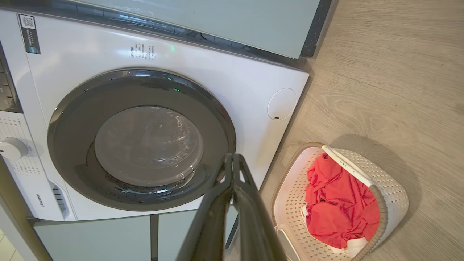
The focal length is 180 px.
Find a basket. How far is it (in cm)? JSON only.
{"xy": [303, 247], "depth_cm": 46.6}
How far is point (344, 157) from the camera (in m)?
0.34
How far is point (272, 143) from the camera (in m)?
0.68
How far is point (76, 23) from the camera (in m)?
0.35
